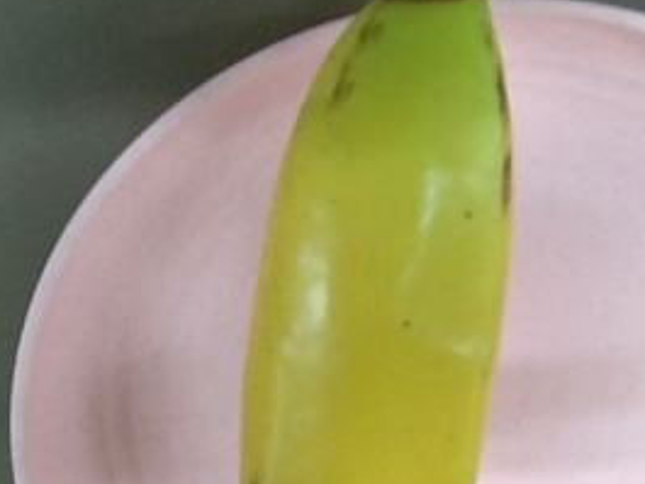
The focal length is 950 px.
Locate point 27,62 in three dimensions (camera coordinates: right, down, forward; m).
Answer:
(-0.060, -0.037, 0.199)

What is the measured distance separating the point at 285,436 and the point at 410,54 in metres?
0.054

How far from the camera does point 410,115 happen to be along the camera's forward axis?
12.0 cm

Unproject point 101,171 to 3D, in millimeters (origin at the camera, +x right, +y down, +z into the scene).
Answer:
(-47, -15, 206)

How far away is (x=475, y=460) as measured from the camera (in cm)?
13.3

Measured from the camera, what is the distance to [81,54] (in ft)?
0.647

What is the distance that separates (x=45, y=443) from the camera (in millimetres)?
208

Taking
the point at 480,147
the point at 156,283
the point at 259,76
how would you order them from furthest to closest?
the point at 156,283
the point at 259,76
the point at 480,147

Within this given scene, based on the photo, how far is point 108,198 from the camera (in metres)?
0.187

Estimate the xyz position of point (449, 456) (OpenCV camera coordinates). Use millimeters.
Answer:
(17, 29, 128)

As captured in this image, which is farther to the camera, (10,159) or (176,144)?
(10,159)

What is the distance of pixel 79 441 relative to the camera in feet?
0.692

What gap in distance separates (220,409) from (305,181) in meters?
0.100

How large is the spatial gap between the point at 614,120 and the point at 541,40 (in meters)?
0.023

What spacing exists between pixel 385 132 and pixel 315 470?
0.046m

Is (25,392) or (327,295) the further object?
(25,392)

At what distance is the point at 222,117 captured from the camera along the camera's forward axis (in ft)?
0.601

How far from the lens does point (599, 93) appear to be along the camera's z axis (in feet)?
0.583

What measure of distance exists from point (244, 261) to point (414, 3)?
0.283 ft

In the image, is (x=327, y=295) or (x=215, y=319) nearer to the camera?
(x=327, y=295)

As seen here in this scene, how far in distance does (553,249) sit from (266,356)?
85mm

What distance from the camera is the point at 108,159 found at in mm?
205

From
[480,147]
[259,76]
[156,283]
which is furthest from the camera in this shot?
[156,283]
